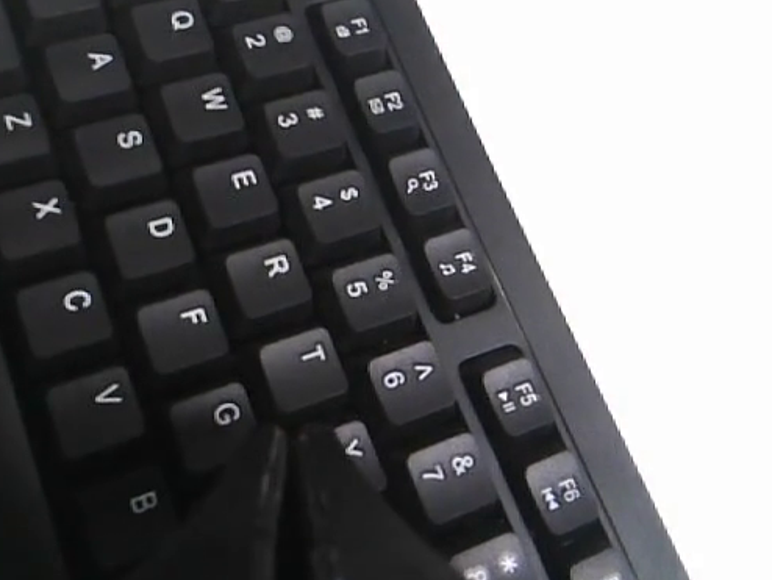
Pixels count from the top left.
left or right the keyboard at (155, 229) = left
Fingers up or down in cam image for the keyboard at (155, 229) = up
